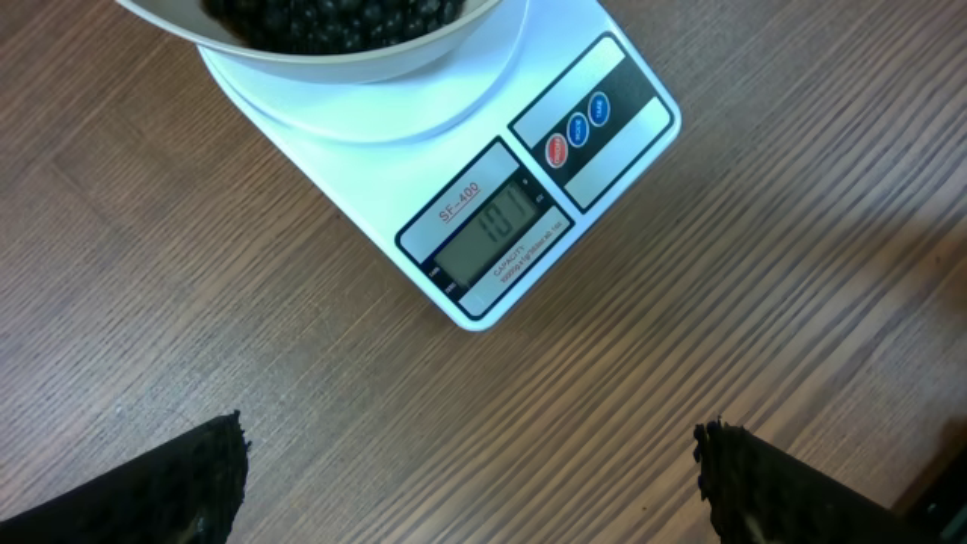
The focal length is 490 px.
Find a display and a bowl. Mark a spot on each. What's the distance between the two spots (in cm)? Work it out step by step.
Display: at (491, 228), depth ≈ 22.7 cm
Bowl: at (398, 55), depth ≈ 13.8 cm
Offset across the image ≈ 5.0 cm
Depth offset = 22.7 - 13.8 = 8.9 cm
Total distance = sqrt(offset across the image^2 + depth offset^2) = sqrt(5.0^2 + 8.9^2) = 10.2 cm
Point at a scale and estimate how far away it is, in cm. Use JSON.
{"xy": [475, 156], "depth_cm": 22.1}
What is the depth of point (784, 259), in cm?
27.0
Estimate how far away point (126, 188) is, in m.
0.223
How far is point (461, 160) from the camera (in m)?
0.220
